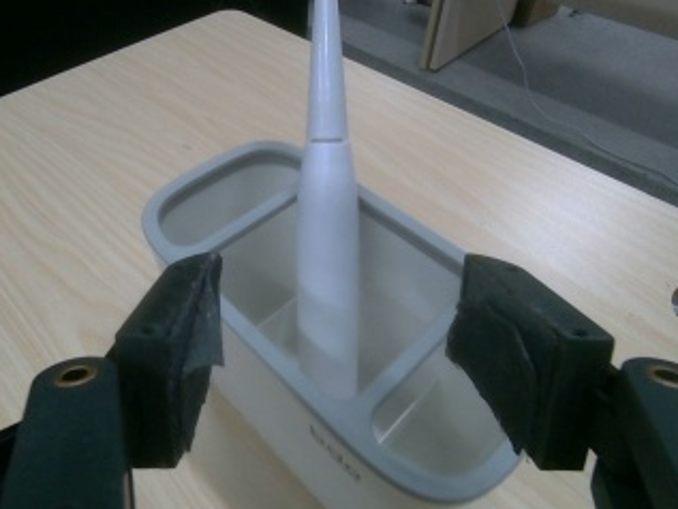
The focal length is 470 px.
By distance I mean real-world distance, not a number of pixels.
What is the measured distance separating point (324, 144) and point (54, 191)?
10.33 inches

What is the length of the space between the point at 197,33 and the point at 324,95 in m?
0.408

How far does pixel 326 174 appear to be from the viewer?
6.55 inches

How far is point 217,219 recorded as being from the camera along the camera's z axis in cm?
19.7

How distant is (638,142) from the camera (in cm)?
159.8

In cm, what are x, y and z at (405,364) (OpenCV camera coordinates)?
(1.9, 3.2, 13.7)

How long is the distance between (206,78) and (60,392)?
43.3 centimetres

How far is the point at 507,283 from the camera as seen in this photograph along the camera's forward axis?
0.087m

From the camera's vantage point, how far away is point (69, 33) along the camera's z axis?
1.878 feet

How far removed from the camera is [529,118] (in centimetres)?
164.3

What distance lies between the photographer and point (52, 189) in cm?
32.9

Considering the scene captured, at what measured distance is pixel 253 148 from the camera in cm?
19.6

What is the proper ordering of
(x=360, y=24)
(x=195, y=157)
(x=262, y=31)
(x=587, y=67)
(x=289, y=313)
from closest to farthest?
(x=289, y=313)
(x=195, y=157)
(x=262, y=31)
(x=587, y=67)
(x=360, y=24)

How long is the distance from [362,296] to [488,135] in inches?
10.07

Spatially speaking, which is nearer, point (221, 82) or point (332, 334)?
point (332, 334)

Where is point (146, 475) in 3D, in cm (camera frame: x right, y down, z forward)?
(-9.2, 10.6, 21.3)

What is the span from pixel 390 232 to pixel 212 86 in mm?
322

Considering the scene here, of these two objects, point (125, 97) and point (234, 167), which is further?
point (125, 97)

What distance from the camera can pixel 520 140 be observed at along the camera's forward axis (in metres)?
0.402

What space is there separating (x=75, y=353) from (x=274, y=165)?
0.160 m

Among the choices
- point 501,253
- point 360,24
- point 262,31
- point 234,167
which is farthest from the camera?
point 360,24

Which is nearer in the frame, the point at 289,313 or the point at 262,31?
the point at 289,313

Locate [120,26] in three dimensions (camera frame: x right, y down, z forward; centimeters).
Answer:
(-30.4, -31.8, 62.0)
